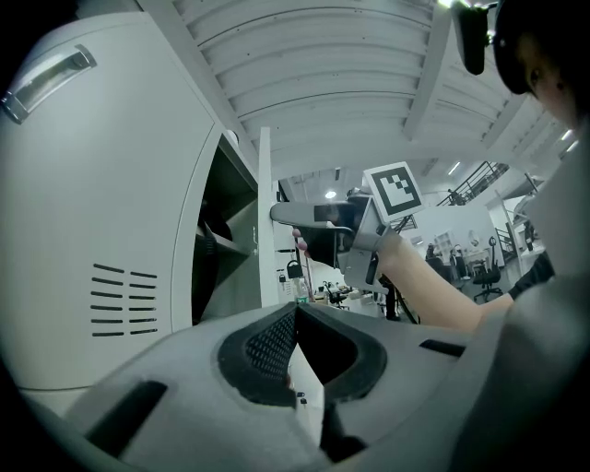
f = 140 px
> Compared with the spot at (241, 143), is the spot at (338, 171) closer to the camera? (yes/no)
no
> Any idea how far the spot at (182, 206) is from the shelf @ (226, 247)? No need to be exact.
19cm
> What's the straight distance from the spot at (230, 243) over to the spot at (325, 105)? No need to be exact.
149cm
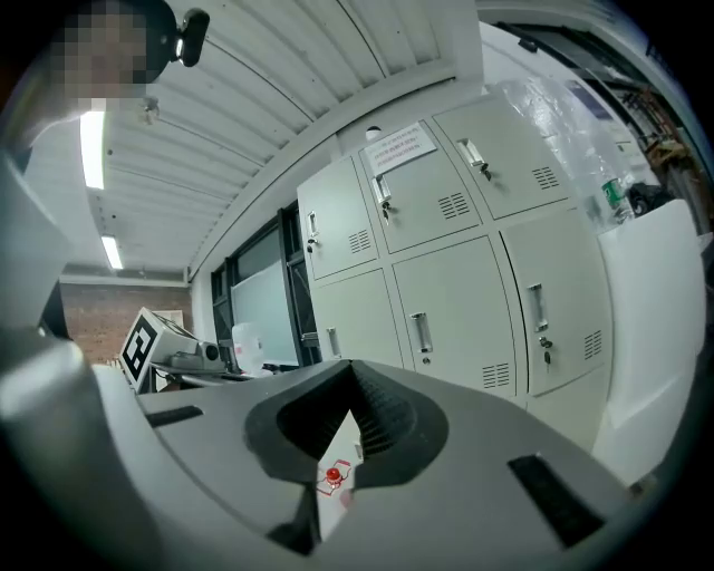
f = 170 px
> Compared with the spot at (383, 329), is the lockers @ (469, 291) closer to the camera? (yes/no)
yes
> Any idea how far the lockers @ (469, 291) is from the spot at (415, 351)? No need to be exact.
21cm
> What's the straight distance from the spot at (383, 329) over to the spot at (252, 292)? No need to be exact.
240cm
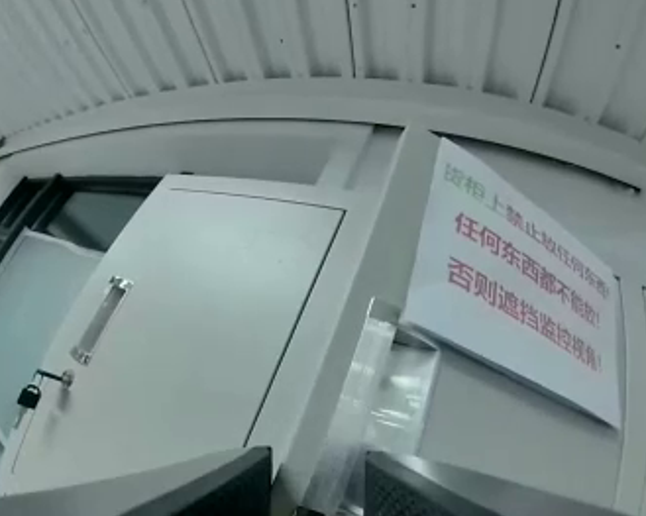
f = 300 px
> Compared with the spot at (134, 332), is the spot at (161, 436) closer to the camera? (yes/no)
yes
> Any idea how far the spot at (175, 389) is from the spot at (432, 122)? No need to be exact.
120cm
> What's the straight distance from the spot at (256, 434) over to the spot at (497, 93)? No need to be exact.
141cm
